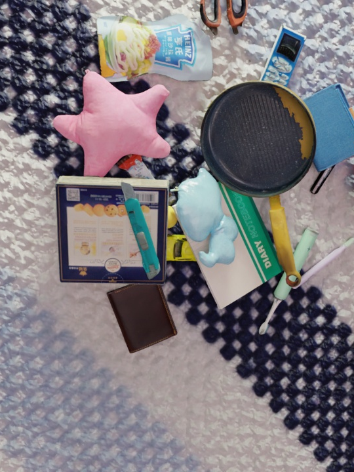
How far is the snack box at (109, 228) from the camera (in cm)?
101.3
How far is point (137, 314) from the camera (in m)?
1.081
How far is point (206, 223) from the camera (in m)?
1.004
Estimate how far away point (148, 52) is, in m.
0.987
